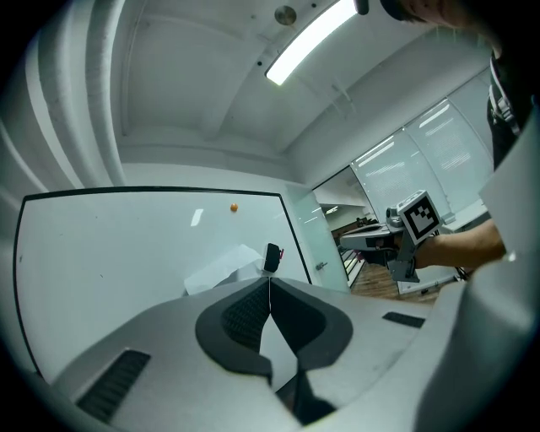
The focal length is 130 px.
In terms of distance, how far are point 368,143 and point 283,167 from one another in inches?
69.19

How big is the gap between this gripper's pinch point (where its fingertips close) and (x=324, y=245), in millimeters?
2347

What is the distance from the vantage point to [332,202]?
269.9 cm

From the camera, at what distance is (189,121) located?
4.542ft

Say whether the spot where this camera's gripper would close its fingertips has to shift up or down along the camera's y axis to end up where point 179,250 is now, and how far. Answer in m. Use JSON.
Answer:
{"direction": "down", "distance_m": 0.050}

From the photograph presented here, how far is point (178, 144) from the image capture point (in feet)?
4.40

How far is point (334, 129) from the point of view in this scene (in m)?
2.06

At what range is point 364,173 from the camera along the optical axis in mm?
1888

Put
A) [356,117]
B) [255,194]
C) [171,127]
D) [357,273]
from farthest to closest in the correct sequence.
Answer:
[357,273] → [356,117] → [171,127] → [255,194]

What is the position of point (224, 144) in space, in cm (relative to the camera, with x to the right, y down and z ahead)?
(-73.3, -115.5, 185.0)

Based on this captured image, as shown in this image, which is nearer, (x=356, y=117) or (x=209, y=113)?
(x=209, y=113)

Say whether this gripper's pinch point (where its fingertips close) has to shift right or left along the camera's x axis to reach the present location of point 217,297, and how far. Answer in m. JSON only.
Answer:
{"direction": "left", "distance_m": 0.041}

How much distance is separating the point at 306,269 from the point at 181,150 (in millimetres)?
1897

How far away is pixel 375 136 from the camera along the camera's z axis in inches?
62.87

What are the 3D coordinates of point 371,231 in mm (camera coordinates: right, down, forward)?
(213, 33, 226)

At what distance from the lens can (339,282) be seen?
6.798ft

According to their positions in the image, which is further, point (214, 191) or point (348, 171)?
point (348, 171)

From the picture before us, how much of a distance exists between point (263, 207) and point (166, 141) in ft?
5.63

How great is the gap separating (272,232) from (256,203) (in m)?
0.16

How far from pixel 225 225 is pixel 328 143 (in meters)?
2.65

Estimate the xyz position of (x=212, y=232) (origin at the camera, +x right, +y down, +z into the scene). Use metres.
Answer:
(-0.202, 0.058, 0.420)

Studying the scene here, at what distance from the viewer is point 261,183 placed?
1.84 m

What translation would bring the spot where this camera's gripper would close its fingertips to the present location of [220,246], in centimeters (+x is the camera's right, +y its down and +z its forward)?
(-17.9, 5.4, 30.8)

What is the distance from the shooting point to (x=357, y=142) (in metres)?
1.84

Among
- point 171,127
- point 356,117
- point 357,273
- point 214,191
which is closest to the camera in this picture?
point 214,191

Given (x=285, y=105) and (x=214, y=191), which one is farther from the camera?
(x=285, y=105)

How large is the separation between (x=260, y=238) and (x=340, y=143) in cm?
252.6
